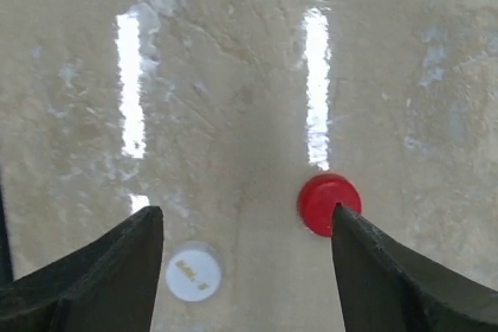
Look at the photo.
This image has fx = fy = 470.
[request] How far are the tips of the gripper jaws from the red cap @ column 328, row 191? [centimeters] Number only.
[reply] 9.8
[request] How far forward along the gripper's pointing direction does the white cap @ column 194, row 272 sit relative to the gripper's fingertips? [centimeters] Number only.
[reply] 2.7
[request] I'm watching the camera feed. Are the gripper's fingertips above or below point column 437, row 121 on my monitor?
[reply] below
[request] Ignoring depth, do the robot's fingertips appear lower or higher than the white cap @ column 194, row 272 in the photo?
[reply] higher
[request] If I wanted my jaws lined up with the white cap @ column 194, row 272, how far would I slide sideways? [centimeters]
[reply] left 2.7
